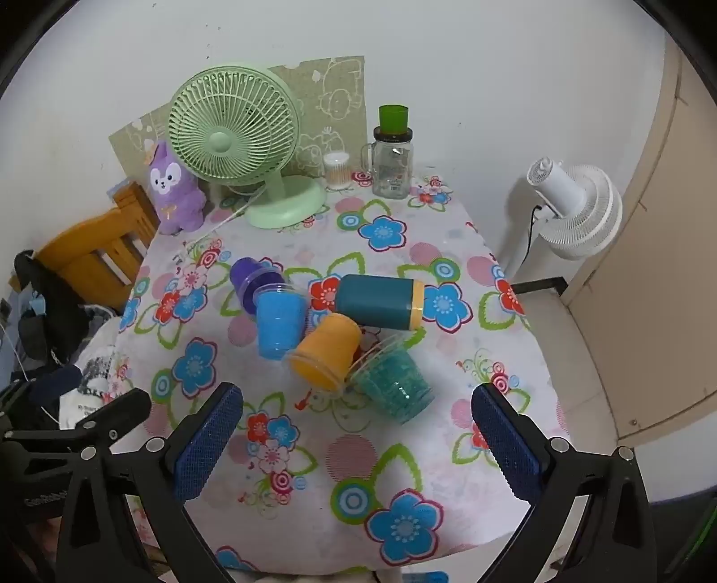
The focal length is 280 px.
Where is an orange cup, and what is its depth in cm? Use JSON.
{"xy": [322, 359], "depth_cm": 27.5}
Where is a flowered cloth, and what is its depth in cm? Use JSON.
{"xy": [317, 485], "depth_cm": 26.0}
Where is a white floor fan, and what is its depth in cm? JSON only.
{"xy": [578, 219], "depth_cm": 50.2}
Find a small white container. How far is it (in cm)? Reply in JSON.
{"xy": [337, 172], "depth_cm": 52.1}
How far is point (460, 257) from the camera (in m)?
0.429
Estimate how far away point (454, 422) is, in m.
0.289
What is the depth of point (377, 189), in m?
0.518
